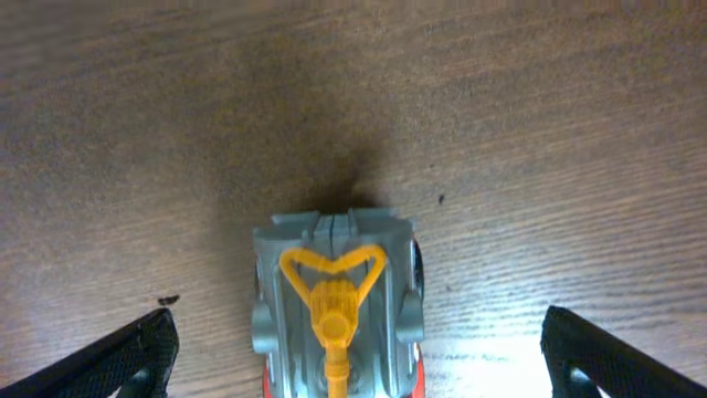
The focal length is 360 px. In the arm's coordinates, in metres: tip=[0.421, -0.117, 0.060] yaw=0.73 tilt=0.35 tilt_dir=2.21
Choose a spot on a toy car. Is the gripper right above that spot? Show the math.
Toy car: pixel (339, 330)
Spot straight below the gripper: (349, 329)
Offset right in the picture ≈ -0.002 m
Offset up in the picture ≈ 0.006 m
Picture right, in the arm's axes = (cos(yaw), sin(yaw)) = (cos(0.73), sin(0.73)) = (0.745, 0.667)
Picture up, in the arm's axes = (-sin(yaw), cos(yaw)) = (-0.667, 0.745)
Move = offset right × picture right + offset up × picture up = -0.002 × (0.745, 0.667) + 0.006 × (-0.667, 0.745) = (-0.005, 0.003) m
New position = tip + move = (0.421, -0.117) + (-0.005, 0.003) = (0.416, -0.114) m
Length of the move = √((-0.005)² + 0.003²) = 0.006 m
Lined up (within 0.02 m)? 0.006 < 0.02, so yes
